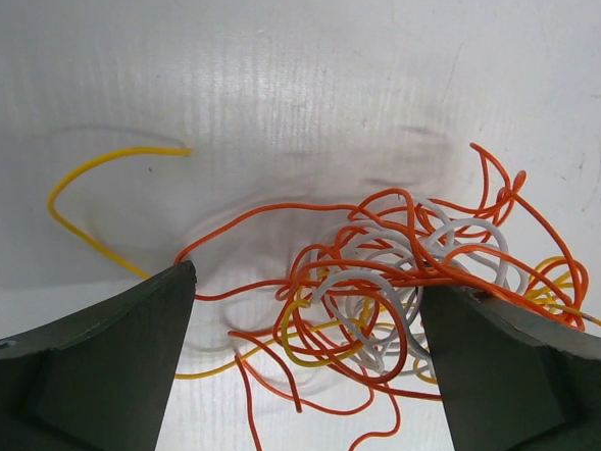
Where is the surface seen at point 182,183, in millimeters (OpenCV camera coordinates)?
(-40, -14, 136)

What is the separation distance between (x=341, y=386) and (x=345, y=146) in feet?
0.389

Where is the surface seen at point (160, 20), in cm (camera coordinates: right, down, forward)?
(-4.1, -6.1, 11.8)

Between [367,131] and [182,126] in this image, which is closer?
[182,126]

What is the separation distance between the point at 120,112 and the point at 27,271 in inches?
2.34

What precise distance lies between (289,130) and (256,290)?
64mm

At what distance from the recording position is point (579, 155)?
0.203 meters

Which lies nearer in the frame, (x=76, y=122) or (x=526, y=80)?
(x=76, y=122)

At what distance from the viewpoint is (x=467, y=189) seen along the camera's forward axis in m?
0.184

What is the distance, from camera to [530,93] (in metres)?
0.178

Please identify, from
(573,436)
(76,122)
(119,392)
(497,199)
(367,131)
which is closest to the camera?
(573,436)

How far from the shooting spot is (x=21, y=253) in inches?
4.97

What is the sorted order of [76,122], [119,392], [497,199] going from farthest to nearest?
1. [497,199]
2. [76,122]
3. [119,392]

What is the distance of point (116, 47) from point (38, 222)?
59 millimetres

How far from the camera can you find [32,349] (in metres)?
0.071

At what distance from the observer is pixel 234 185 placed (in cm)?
14.3

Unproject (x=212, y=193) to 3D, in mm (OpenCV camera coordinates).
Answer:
(-31, -11, 142)

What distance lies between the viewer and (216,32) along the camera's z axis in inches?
4.91

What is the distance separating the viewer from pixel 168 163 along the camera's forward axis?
0.133 metres

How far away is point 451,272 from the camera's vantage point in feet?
0.383

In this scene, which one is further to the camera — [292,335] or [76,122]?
[292,335]

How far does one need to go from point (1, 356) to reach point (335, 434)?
182mm
